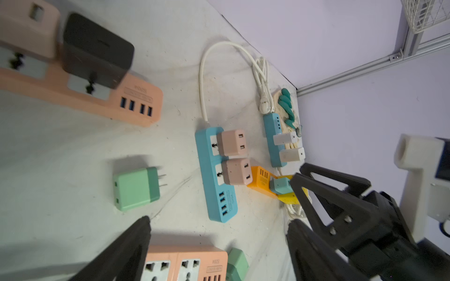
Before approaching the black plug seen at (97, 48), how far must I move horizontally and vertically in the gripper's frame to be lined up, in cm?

10.4 left, 9.1 up

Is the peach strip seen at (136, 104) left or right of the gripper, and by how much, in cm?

10.5 left

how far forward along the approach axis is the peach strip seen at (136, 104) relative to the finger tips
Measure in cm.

13.0

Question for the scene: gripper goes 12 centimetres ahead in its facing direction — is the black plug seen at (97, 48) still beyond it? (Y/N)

N

